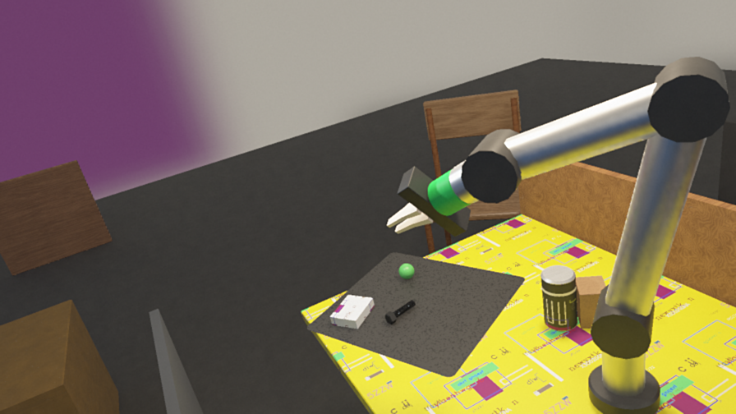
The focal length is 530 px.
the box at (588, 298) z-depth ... 104cm
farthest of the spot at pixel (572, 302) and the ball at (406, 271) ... the ball at (406, 271)
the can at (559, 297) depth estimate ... 104cm
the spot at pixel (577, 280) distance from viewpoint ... 109cm
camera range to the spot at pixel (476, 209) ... 221cm
